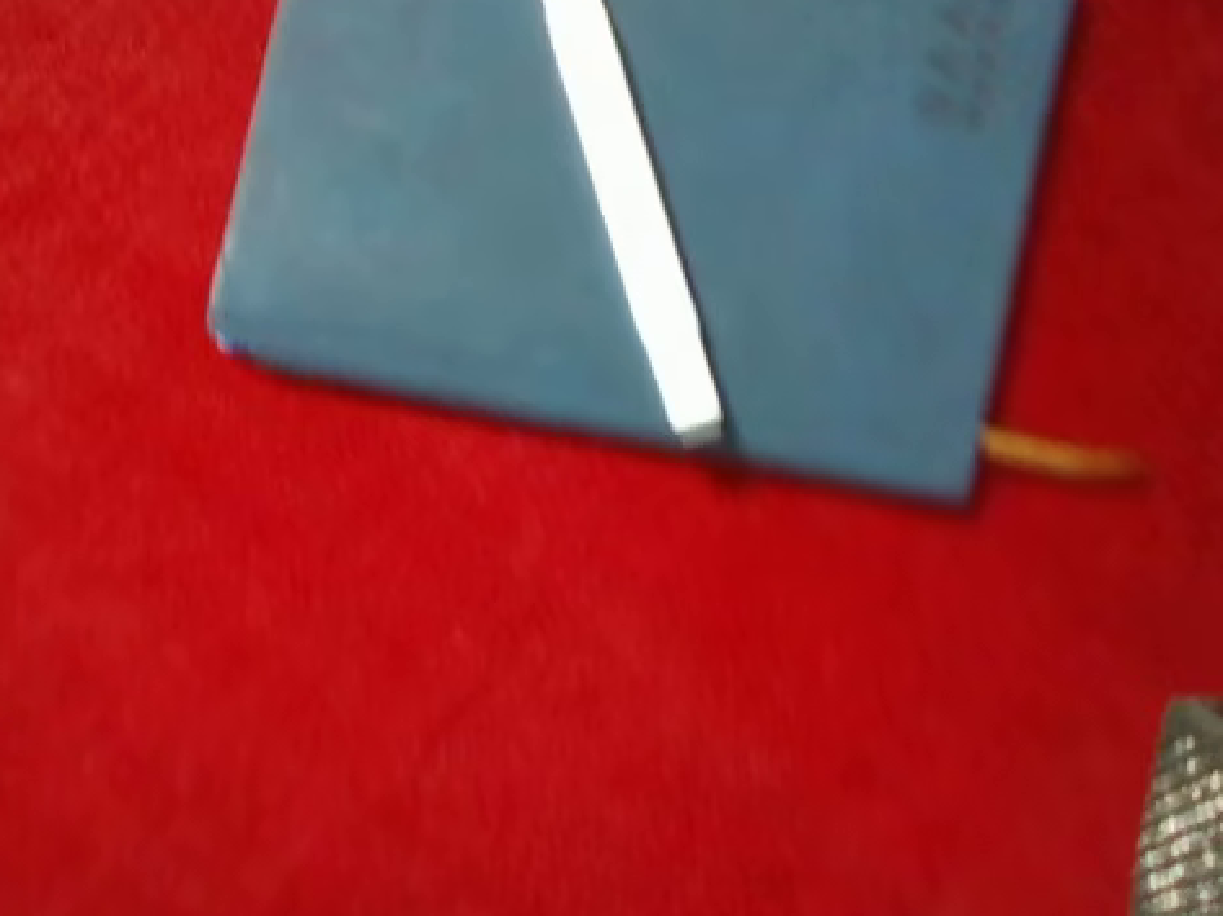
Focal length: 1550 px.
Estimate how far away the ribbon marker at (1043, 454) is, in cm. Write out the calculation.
Actual span: about 4.5 cm
Endpoints: (981, 442), (1136, 473)
Span in the image = sqrt((1136 - 981)^2 + (473 - 442)^2) = 158 px
Distance = focal length * actual span / span in the image = 1550 * 4.5 / 158 = 44.1 cm
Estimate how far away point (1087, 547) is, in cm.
42.9
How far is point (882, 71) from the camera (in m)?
0.426
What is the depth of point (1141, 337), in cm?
43.5
